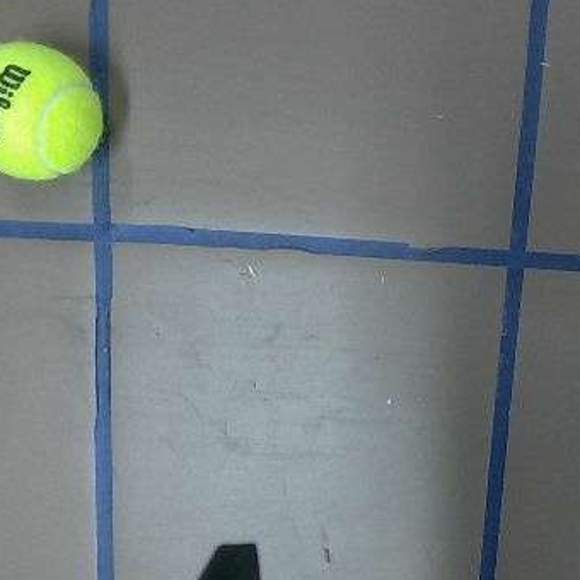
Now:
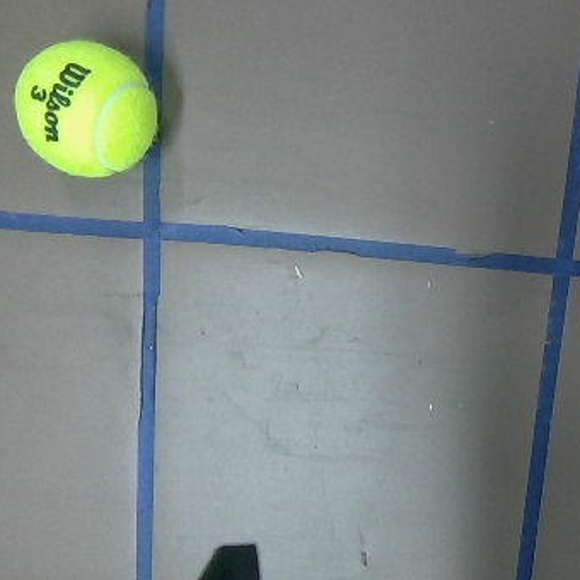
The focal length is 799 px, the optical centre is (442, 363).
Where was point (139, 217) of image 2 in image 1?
[88, 219]
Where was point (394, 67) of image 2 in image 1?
[341, 62]
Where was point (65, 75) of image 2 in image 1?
[5, 77]
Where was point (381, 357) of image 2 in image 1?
[338, 353]
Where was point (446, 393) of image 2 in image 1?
[404, 387]
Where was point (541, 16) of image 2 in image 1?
[486, 8]
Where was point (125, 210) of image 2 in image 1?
[74, 212]
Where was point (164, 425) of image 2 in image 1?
[121, 428]
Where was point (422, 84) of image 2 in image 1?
[369, 79]
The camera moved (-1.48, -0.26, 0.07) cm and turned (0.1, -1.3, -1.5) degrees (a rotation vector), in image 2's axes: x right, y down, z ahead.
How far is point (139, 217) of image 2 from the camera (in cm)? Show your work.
Match in image 1: (88, 219)
Lens distortion: small
Corrected for the turn = (88, 219) rotated by (-0.1, 1.3, 1.5) degrees = (113, 213)
Parallax in x = 113 - 139 = -26 px
Pixels from centre = 113 - 442 = -329 px
Depth = (focal length · move right - pixels from centre · move ahead) / parallax = (799 · (-1.48) - (-329) · 0.07) / (-26) = (-1182.52 - (-23.03)) / (-26) = -1159.49 / (-26) = 44.6 cm
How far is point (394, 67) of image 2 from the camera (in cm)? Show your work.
Match in image 1: (341, 62)
Lens distortion: small
Corrected for the turn = (341, 62) rotated by (-0.1, 1.3, 1.5) degrees = (367, 62)
Parallax in x = 367 - 394 = -27 px
Pixels from centre = 367 - 442 = -75 px
Depth = (focal length · move right - pixels from centre · move ahead) / parallax = (799 · (-1.48) - (-75) · 0.07) / (-27) = (-1182.52 - (-5.25)) / (-27) = -1177.27 / (-27) = 43.6 cm
